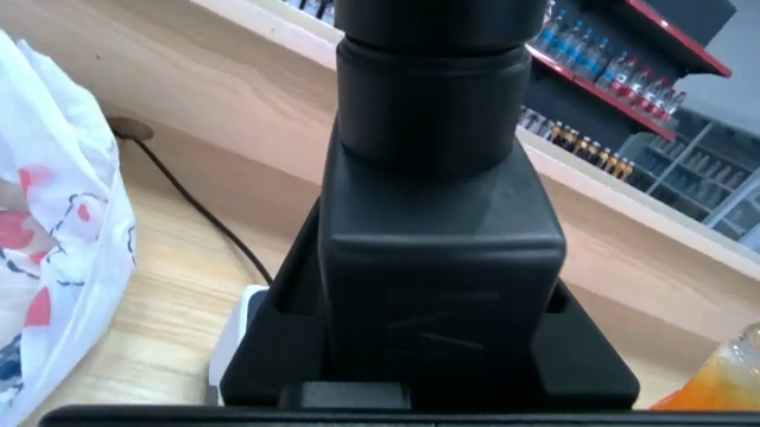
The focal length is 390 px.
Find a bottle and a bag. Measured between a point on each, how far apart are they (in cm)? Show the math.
Bottle: pixel (619, 87), depth ~ 192.2 cm
Bag: pixel (67, 217), depth ~ 24.2 cm
Offset across the image ~ 152.7 cm
Depth offset = 192.2 - 24.2 = 168.0 cm
Total distance = sqrt(offset across the image**2 + depth offset**2) = sqrt(152.7**2 + 168.0**2) = 227.0 cm
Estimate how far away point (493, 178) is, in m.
0.07
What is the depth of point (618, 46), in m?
1.91
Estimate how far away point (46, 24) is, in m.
0.38
